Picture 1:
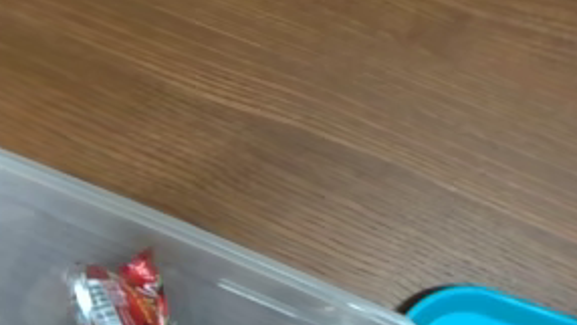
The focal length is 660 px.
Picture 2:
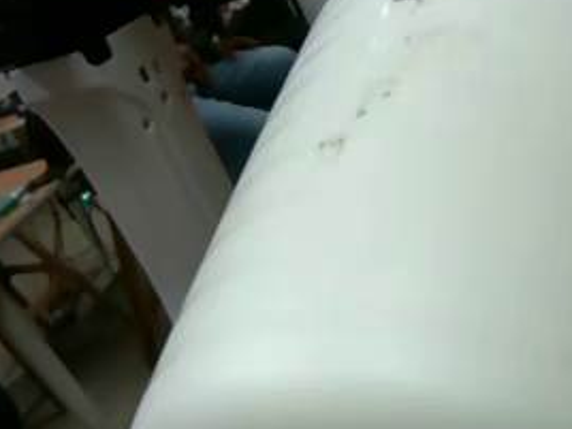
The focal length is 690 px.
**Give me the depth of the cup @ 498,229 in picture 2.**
4.9 cm

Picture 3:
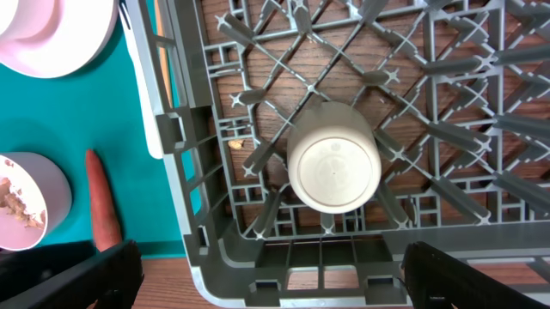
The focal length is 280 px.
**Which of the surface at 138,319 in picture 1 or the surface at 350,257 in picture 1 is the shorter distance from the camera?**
The surface at 138,319 in picture 1

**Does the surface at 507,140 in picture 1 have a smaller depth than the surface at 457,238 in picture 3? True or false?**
False

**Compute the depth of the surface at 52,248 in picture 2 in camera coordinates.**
313.5 cm

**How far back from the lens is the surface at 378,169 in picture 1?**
42.5 cm

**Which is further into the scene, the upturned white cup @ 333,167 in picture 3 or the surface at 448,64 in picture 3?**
The surface at 448,64 in picture 3

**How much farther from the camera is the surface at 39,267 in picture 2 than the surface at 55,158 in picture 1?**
268.6 cm

